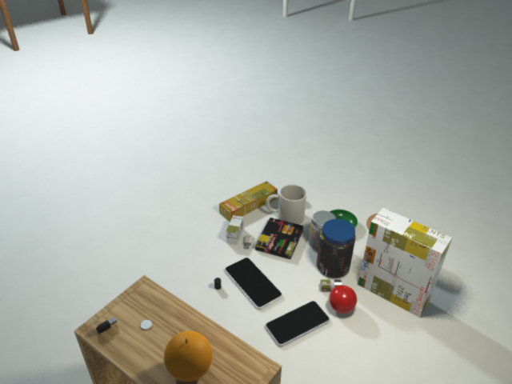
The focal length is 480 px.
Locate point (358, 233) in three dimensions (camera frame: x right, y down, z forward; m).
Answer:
(0.286, 0.116, 1.354)

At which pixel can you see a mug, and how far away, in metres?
[290,207], 1.331 metres

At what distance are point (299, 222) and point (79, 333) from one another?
0.726 m

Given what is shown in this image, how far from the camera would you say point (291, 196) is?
4.588ft

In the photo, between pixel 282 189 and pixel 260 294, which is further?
pixel 282 189

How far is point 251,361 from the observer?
0.757 m

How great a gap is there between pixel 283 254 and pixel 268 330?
0.236 m

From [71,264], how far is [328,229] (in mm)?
665

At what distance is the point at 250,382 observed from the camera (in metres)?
0.728

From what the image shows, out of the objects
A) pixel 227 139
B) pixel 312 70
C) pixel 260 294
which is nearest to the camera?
pixel 260 294

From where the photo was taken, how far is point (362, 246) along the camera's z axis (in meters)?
1.313

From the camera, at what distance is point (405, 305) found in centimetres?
113.6

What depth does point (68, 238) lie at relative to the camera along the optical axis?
132.2 cm

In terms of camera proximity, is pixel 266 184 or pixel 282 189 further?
pixel 266 184

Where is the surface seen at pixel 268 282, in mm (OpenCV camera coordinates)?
(31, 225, 1195)

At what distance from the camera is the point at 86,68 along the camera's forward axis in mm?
2202

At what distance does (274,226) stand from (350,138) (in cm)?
58.3

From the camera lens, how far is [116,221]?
138.1 cm
